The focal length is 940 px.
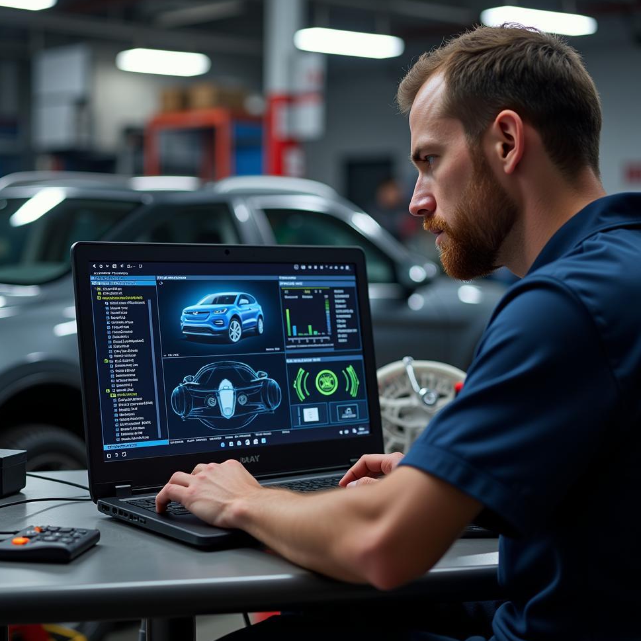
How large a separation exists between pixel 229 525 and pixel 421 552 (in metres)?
0.36

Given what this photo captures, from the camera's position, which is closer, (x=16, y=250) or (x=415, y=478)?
(x=415, y=478)

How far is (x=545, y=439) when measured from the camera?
3.69 ft

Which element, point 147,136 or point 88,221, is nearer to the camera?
point 88,221

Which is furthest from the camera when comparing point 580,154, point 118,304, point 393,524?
point 118,304

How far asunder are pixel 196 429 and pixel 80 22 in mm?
13228

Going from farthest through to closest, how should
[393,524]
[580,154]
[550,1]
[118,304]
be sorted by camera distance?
[550,1], [118,304], [580,154], [393,524]

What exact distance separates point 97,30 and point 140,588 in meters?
13.8

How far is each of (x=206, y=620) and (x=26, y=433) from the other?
3.16 ft

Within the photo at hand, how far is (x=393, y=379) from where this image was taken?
2.47 m

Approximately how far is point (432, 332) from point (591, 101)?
3733 mm

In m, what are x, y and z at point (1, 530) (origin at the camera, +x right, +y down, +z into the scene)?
(-0.51, 0.34, 1.50)

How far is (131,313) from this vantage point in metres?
1.66

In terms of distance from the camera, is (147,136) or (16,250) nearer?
(16,250)

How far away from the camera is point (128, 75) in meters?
14.8

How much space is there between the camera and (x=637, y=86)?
14.5 m

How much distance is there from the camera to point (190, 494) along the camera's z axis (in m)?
1.46

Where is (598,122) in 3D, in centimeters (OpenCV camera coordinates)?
(42, -30, 142)

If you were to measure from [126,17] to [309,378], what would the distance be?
13505mm

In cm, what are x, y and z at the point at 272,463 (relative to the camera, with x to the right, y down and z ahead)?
(-9, 27, 179)

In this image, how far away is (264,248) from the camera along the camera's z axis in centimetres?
186

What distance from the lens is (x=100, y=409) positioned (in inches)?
62.8

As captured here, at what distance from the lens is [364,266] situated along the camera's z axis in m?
1.99
